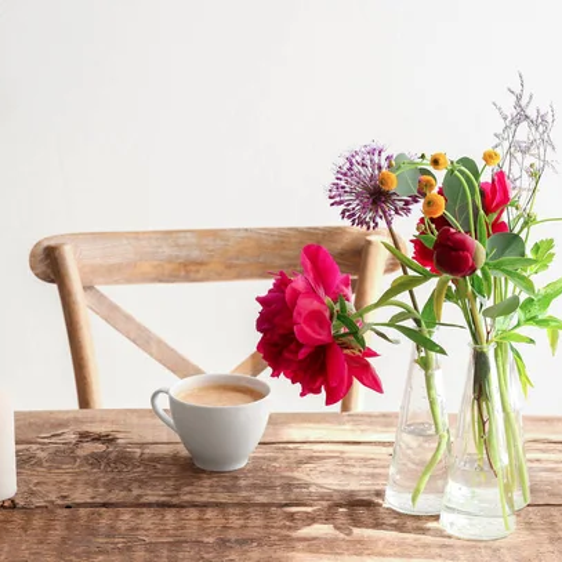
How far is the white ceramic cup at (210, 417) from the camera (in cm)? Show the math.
Edges: (151, 406), (270, 406)
Actual size ≈ 11.3 cm
Size in pixels = 270 − 151 = 119 px
Focal length ≈ 980 px
Depth = focal length × actual size / size in pixels = 980 × 11.3 / 119 = 93.1 cm
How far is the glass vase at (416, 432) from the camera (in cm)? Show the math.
Edges: (436, 356), (408, 514)
Actual size ≈ 14.1 cm
Size in pixels = √((436 − 408)² + (514 − 356)²) = 160 px
Depth = focal length × actual size / size in pixels = 980 × 14.1 / 160 = 86.4 cm
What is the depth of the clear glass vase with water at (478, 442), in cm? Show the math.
Edges: (508, 357), (478, 539)
Actual size ≈ 15.2 cm
Size in pixels = √((508 − 478)² + (539 − 357)²) = 184 px
Depth = focal length × actual size / size in pixels = 980 × 15.2 / 184 = 81.0 cm
